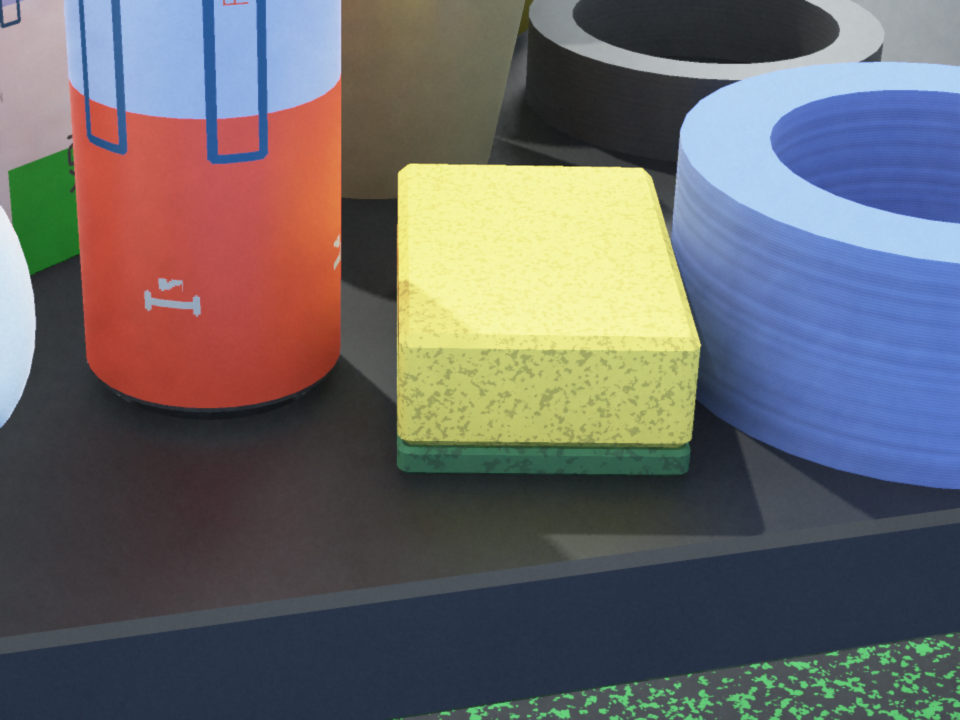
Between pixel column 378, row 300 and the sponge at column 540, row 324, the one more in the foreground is the sponge at column 540, row 324.
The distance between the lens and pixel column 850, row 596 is 38.6 centimeters.
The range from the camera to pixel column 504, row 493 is 38.6 centimeters.
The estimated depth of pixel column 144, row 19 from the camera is 36.5 centimeters.
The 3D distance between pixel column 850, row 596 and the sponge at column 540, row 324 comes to 7.9 centimeters.
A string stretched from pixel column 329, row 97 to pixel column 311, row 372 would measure 5.7 centimeters.
